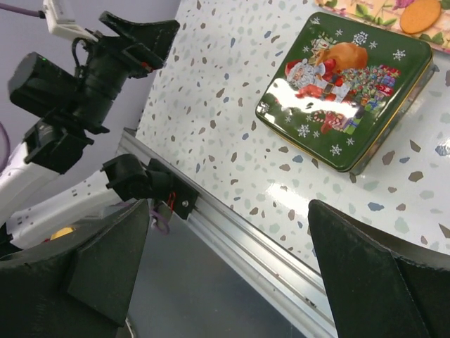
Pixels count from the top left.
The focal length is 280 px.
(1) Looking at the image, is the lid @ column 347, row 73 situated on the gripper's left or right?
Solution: Right
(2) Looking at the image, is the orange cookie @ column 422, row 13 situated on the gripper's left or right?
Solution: Right
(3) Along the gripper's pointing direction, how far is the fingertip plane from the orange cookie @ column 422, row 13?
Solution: 11.5 in
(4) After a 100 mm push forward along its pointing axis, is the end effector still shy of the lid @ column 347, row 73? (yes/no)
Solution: Yes
